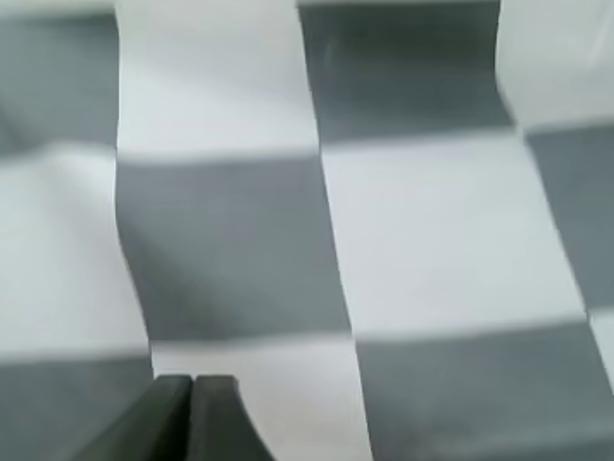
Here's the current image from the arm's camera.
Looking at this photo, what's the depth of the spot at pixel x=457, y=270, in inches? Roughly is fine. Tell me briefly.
From the lens, the spot at pixel x=457, y=270 is about 19 inches away.
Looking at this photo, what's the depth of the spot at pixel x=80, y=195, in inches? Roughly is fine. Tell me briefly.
From the lens, the spot at pixel x=80, y=195 is about 20 inches away.
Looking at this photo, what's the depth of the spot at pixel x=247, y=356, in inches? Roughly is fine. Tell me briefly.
From the lens, the spot at pixel x=247, y=356 is about 18 inches away.
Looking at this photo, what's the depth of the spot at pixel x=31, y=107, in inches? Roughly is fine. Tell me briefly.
From the lens, the spot at pixel x=31, y=107 is about 20 inches away.
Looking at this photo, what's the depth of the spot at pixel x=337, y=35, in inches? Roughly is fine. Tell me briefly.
From the lens, the spot at pixel x=337, y=35 is about 21 inches away.
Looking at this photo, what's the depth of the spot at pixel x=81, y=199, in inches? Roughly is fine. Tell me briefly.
From the lens, the spot at pixel x=81, y=199 is about 20 inches away.
